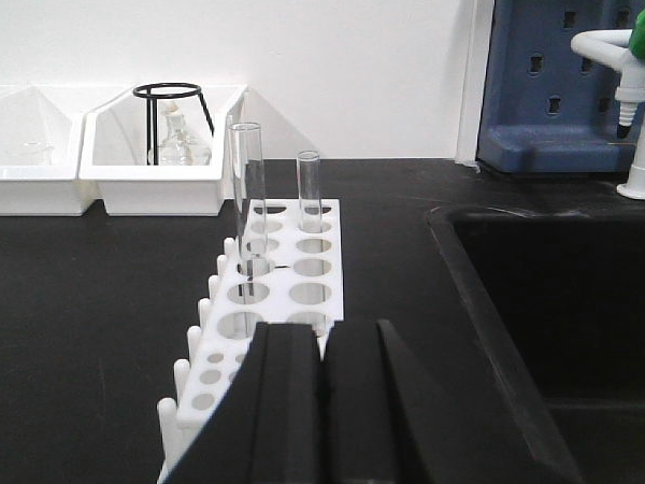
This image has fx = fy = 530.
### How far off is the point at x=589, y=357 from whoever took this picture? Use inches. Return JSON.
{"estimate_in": 27.3}

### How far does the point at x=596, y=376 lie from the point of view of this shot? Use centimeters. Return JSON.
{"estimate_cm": 70.5}

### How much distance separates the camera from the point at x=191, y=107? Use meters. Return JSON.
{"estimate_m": 0.660}

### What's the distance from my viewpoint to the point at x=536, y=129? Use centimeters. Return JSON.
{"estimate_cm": 74.5}

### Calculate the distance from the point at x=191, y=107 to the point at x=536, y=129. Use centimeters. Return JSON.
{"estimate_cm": 47.0}

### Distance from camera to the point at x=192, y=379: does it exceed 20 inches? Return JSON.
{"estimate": false}

